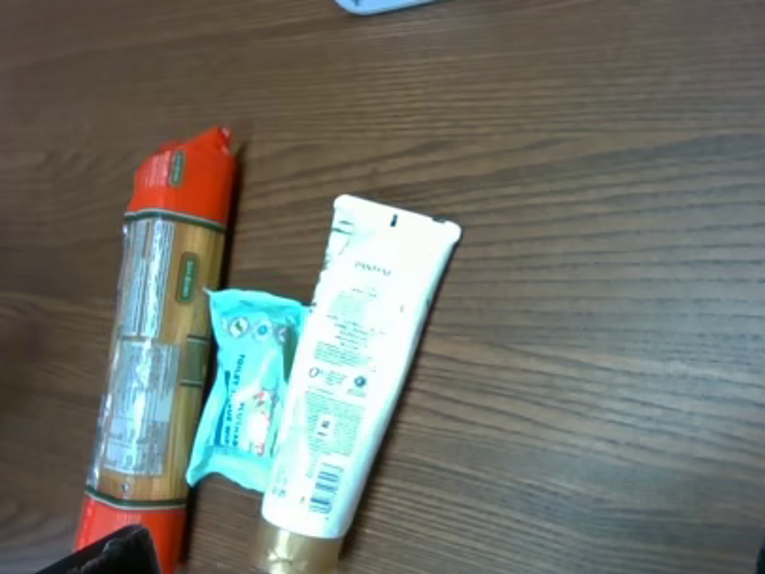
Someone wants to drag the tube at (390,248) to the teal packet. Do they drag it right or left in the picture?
left
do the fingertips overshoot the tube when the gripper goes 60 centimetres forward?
yes
